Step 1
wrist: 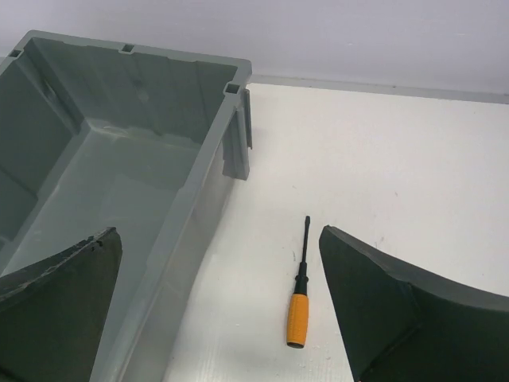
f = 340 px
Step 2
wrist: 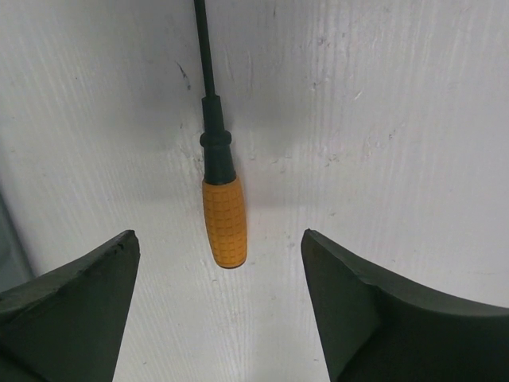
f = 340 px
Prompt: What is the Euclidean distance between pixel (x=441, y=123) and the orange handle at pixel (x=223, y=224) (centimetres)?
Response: 11.9 cm

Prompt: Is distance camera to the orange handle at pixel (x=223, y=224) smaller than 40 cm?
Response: Yes

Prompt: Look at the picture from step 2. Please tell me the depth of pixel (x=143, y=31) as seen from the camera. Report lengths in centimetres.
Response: 14.6 cm

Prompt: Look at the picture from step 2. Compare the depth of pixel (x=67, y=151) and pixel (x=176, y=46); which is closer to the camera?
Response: Pixel (x=176, y=46)

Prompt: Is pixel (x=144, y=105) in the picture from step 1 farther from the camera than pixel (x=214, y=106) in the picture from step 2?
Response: Yes

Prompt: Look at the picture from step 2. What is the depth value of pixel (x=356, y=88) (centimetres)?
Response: 16.5 cm

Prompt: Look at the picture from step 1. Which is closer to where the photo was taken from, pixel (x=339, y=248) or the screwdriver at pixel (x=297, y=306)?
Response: Pixel (x=339, y=248)

